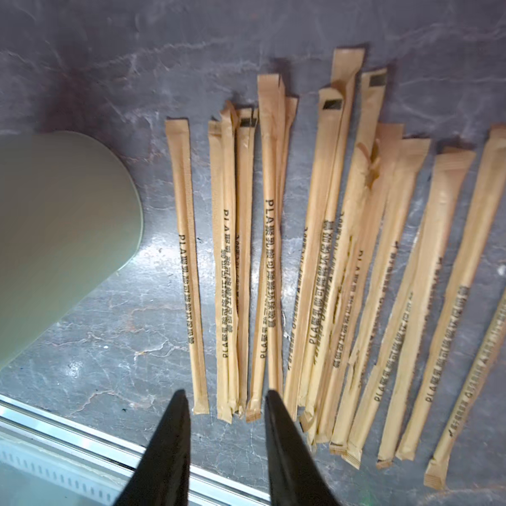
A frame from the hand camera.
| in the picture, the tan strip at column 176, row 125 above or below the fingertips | above |
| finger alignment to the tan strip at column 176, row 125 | 1.4 inches to the left; 2.8 inches up |
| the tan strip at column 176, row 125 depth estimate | 7.2 inches |
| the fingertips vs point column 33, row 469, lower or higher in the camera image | higher |
